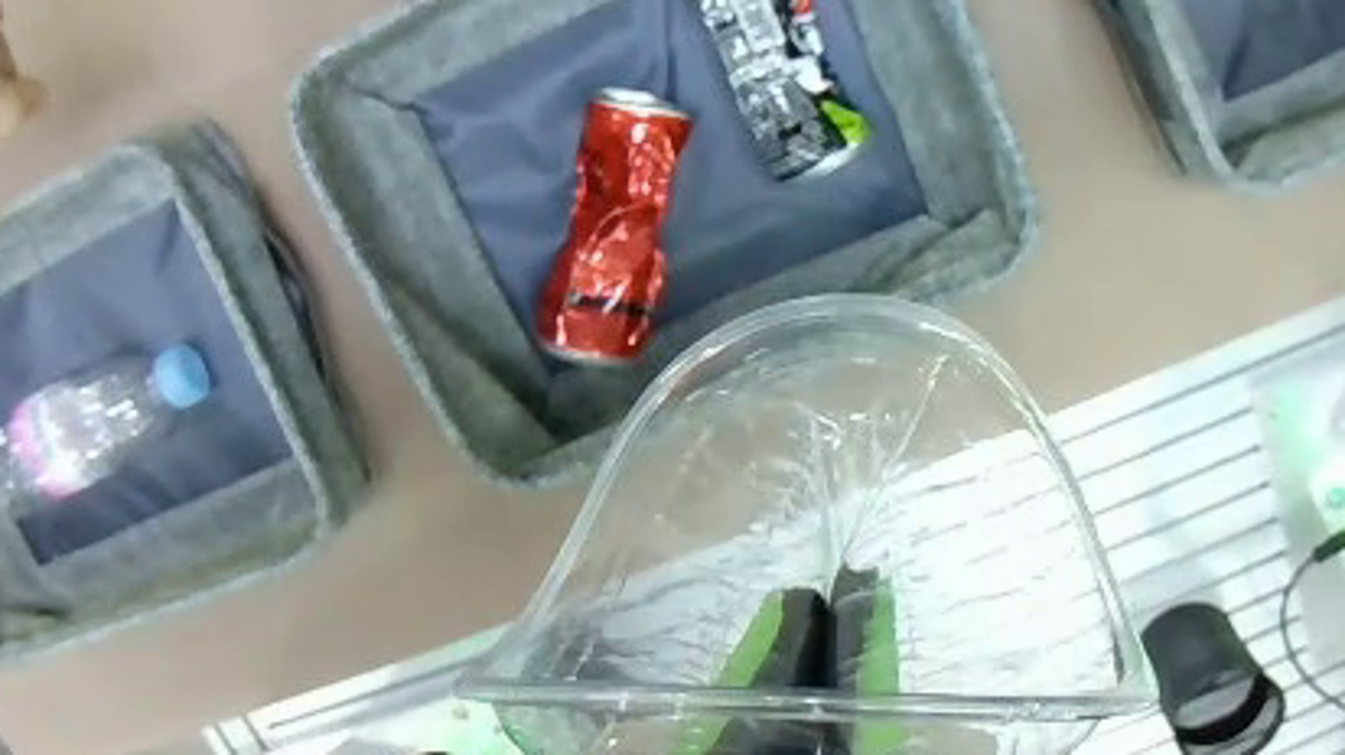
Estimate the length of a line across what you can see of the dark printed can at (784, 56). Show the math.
Real size ≈ 4.7 cm
Edge pixels: (729, 81), (821, 40)
Size in the image = √((821 - 729)² + (81 - 40)²) = 101 px
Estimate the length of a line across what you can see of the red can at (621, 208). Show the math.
Real size ≈ 12.5 cm
Edge pixels: (585, 359), (649, 97)
Size in the image = √((649 - 585)² + (359 - 97)²) = 270 px
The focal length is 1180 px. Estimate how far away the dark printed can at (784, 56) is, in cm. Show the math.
Depth = focal length · real size / size in the image = 1180 · 4.7 / 101 = 54.9 cm
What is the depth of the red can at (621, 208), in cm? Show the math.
Depth = focal length · real size / size in the image = 1180 · 12.5 / 270 = 54.6 cm
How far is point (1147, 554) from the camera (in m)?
0.802
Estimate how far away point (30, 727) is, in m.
0.676
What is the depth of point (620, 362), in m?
0.557
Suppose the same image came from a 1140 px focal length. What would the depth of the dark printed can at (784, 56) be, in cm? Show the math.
Depth = focal length · real size / size in the image = 1140 · 4.7 / 101 = 53.0 cm
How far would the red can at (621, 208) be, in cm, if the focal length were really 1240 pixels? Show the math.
Depth = focal length · real size / size in the image = 1240 · 12.5 / 270 = 57.4 cm
